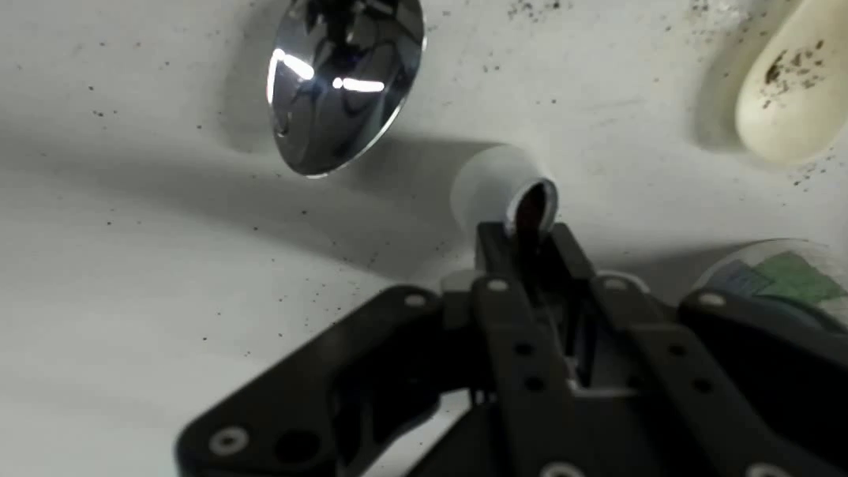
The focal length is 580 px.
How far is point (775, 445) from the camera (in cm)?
7.4
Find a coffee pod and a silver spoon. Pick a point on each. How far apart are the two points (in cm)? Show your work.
Coffee pod: at (484, 189), depth ≈ 17.9 cm
Silver spoon: at (349, 63), depth ≈ 15.2 cm
Offset across the image ≈ 5.0 cm
Depth offset = 17.9 - 15.2 = 2.7 cm
Distance = sqrt(offset across the image^2 + depth offset^2) = sqrt(5.0^2 + 2.7^2) = 5.7 cm
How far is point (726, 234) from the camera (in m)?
0.216
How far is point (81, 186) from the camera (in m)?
0.214
